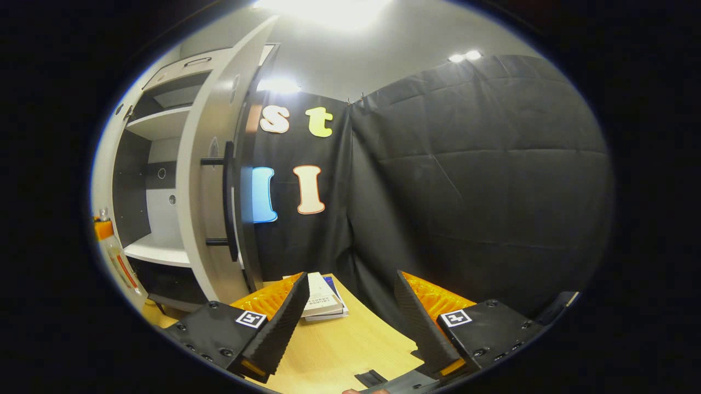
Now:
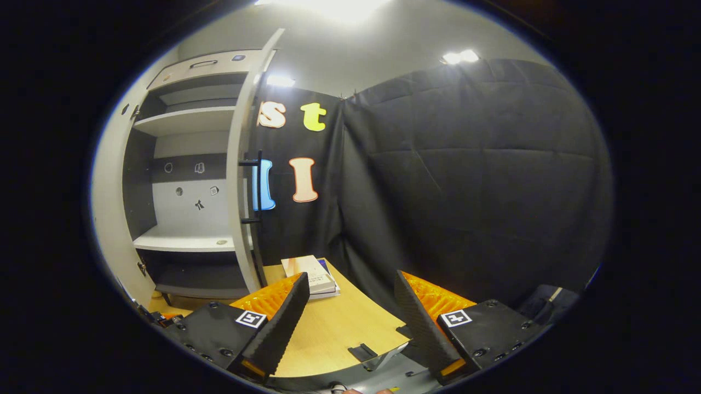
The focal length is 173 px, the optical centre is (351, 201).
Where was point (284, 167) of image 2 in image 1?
[288, 175]
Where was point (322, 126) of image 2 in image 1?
[328, 131]
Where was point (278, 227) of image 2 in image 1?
[280, 242]
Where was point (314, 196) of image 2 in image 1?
[321, 207]
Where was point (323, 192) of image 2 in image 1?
[330, 203]
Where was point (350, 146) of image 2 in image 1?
[359, 152]
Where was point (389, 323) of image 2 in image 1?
[402, 345]
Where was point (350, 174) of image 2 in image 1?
[360, 182]
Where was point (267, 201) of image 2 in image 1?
[268, 212]
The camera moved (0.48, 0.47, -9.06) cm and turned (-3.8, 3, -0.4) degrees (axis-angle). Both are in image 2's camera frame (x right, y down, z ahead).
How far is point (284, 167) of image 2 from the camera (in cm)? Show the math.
Same point in image 1: (288, 175)
Lens distortion: too large to triangulate
Estimated depth ≈ 97.4 cm
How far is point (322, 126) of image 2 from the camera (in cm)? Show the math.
Same point in image 1: (328, 131)
Lens distortion: too large to triangulate
Estimated depth ≈ 114.9 cm
